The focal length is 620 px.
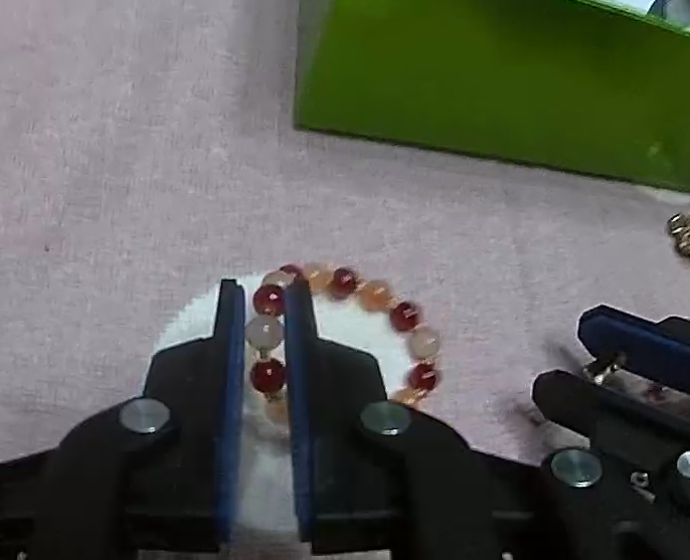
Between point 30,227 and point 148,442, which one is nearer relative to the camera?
point 148,442

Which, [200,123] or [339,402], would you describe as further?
[200,123]

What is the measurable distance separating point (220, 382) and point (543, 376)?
9.5 centimetres

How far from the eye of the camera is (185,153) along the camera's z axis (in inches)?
6.94

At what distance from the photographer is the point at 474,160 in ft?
0.675

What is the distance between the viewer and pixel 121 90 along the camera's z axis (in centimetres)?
17.9

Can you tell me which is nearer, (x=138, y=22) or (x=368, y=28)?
(x=368, y=28)

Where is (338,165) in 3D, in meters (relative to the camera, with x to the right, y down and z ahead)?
(-0.002, -0.035, 0.190)

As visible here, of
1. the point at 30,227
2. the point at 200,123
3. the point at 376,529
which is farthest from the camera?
the point at 200,123

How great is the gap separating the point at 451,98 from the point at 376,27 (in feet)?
0.120

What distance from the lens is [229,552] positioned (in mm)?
134

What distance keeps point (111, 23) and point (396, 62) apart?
0.103 m

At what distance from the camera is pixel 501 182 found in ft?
0.672

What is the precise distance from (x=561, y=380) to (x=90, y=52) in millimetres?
175

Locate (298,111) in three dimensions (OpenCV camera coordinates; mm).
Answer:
(-14, -52, 186)

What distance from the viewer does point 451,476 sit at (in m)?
0.077

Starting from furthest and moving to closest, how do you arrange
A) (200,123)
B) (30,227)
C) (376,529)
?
(200,123)
(30,227)
(376,529)

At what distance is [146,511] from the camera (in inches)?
2.82

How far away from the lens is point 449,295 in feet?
0.591

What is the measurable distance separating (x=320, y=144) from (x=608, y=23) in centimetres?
9.6

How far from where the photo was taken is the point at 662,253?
213 millimetres

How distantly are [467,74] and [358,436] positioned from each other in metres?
0.122

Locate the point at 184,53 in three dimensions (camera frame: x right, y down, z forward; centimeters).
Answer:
(-5.4, -7.6, 19.3)
